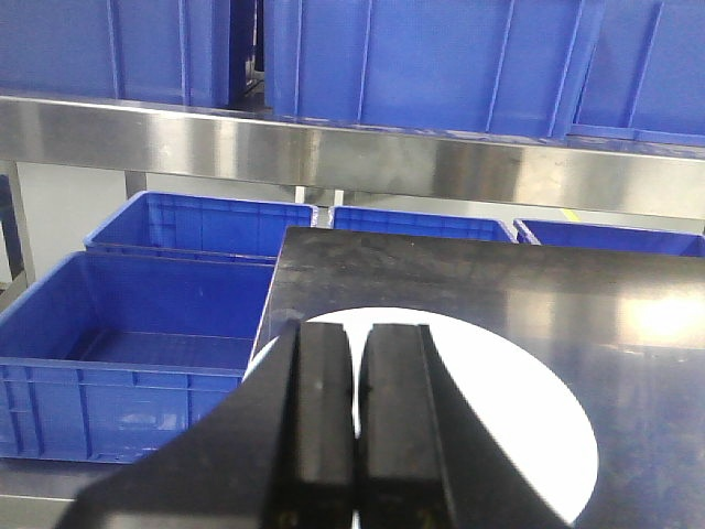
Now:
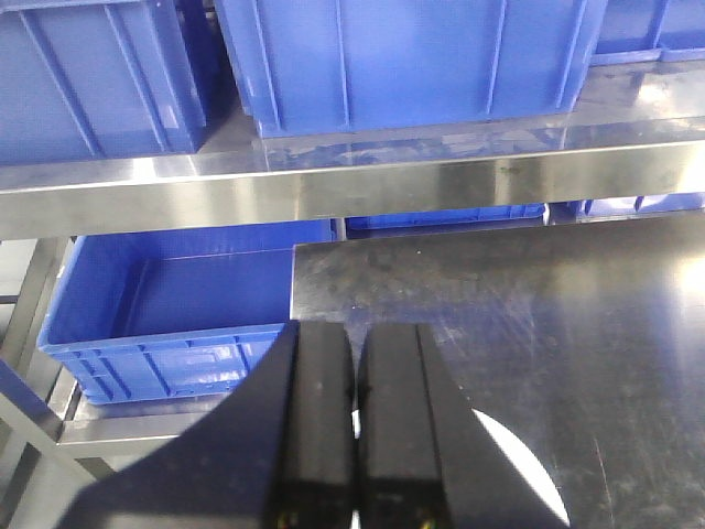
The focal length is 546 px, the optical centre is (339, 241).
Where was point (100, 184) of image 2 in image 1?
[117, 107]
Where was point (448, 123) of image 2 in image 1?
[451, 131]
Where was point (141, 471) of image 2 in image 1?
on the gripper
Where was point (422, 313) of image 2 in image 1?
[413, 278]
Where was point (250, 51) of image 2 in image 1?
[286, 27]
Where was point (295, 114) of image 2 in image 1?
[313, 96]
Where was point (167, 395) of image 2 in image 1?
[88, 457]
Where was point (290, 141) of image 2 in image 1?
[305, 116]
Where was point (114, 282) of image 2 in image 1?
[63, 337]
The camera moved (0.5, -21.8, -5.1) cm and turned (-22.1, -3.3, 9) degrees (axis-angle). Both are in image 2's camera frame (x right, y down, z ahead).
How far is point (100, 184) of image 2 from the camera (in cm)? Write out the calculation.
Same point in image 1: (117, 107)
Lens distortion: small
With the camera's turn undone = (117, 107) rotated by (22.1, 3.3, -9) degrees = (78, -102)
Parallax in y = -102 - 184 = -286 px
Pixels from centre = -102 - 241 = -343 px
Depth = (focal length × move down - pixels from centre × move ahead) / parallax = (546 × (-21.8) - (-343) × (-5.1)) / (-286) = (-11902.8 - 1749.3) / (-286) = -13652.1 / (-286) = 47.7 cm
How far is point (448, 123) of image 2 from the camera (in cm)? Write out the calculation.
Same point in image 1: (451, 131)
Lens distortion: small
With the camera's turn undone = (451, 131) rotated by (22.1, 3.3, -9) degrees = (467, -147)
Parallax in y = -147 - 123 = -270 px
Pixels from centre = -147 - 241 = -388 px
Depth = (focal length × move down - pixels from centre × move ahead) / parallax = (546 × (-21.8) - (-388) × (-5.1)) / (-270) = (-11902.8 - 1978.8) / (-270) = -13881.6 / (-270) = 51.4 cm
